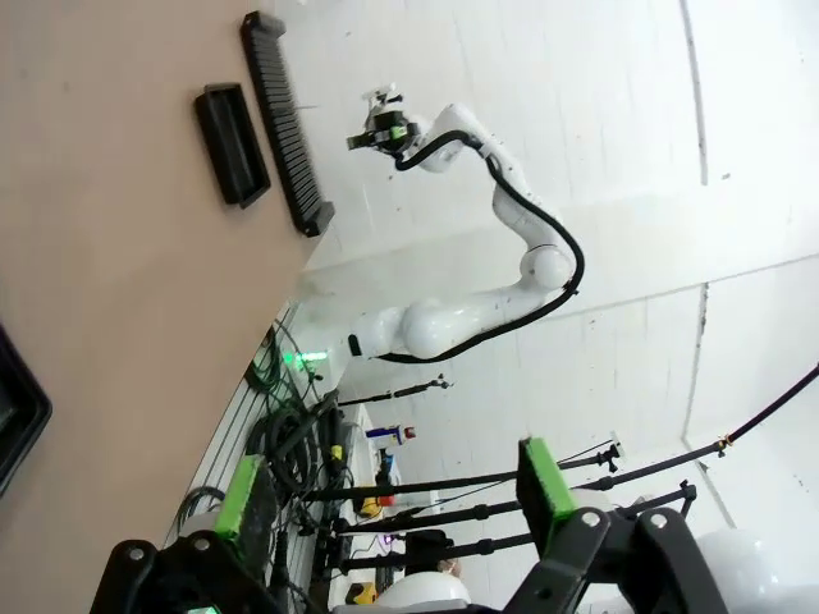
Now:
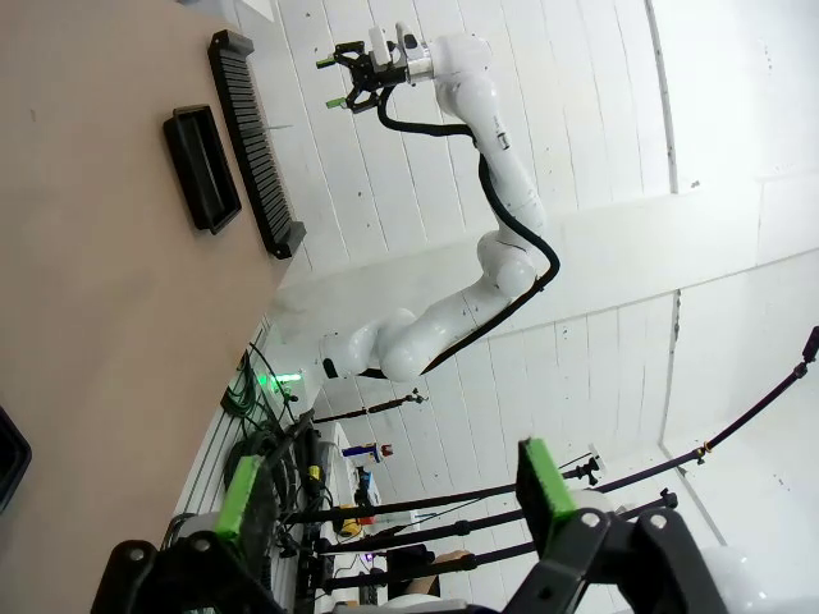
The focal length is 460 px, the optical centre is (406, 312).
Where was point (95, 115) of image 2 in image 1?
[126, 91]
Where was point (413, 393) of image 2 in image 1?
[439, 378]
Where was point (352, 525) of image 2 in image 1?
[372, 506]
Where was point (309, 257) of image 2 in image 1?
[337, 237]
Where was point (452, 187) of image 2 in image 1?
[482, 172]
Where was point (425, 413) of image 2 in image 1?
[450, 399]
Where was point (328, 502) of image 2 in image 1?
[349, 481]
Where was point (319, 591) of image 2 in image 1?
[335, 571]
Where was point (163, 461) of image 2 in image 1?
[185, 430]
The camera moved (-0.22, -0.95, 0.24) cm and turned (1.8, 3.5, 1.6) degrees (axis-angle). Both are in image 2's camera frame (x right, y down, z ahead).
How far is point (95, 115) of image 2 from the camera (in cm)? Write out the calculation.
In image 1: (126, 91)
Lens distortion: too large to triangulate
Depth by eye ~ 38.4 cm
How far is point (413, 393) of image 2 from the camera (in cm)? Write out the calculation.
In image 1: (439, 378)
Lens distortion: small
Corrected for the turn = (439, 378) rotated by (-1.8, -3.5, -1.6) degrees = (413, 392)
Shift in y = 392 - 393 = -1 px, too small to triangulate
Depth by eye ~ 249.0 cm
